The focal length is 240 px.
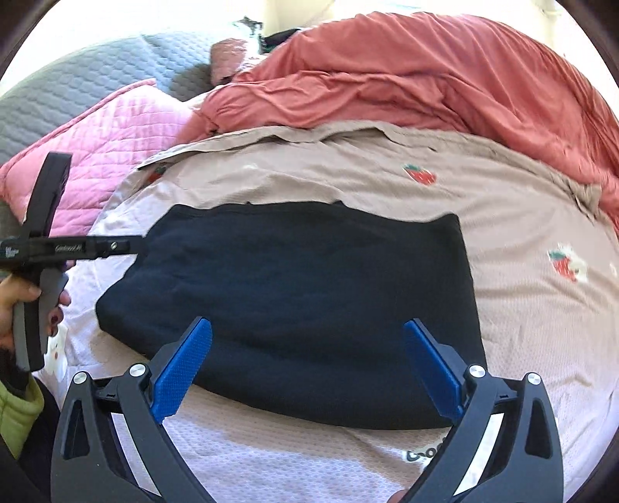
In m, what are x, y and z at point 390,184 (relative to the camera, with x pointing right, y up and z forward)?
(0.127, 0.107, 0.337)

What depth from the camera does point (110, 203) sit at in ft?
1.330

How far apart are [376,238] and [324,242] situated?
0.057 metres

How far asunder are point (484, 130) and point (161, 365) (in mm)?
667

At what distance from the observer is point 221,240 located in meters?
0.272

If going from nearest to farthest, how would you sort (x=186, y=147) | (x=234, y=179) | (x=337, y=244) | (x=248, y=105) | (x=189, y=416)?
1. (x=189, y=416)
2. (x=337, y=244)
3. (x=234, y=179)
4. (x=186, y=147)
5. (x=248, y=105)

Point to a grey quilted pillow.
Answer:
(77,81)

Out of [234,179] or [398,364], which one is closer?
[398,364]

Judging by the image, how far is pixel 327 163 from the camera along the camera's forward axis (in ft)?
1.291

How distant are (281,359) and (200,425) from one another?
0.313 feet

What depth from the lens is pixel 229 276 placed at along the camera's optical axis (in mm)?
236

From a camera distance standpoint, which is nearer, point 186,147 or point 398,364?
point 398,364

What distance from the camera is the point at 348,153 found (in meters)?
0.412

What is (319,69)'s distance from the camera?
0.469 m

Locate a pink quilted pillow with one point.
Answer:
(108, 139)

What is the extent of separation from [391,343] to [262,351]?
0.105 meters

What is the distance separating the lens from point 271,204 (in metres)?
0.299

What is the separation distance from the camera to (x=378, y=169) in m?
0.367

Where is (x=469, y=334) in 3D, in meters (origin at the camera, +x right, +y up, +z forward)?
(0.146, -0.072, 0.168)
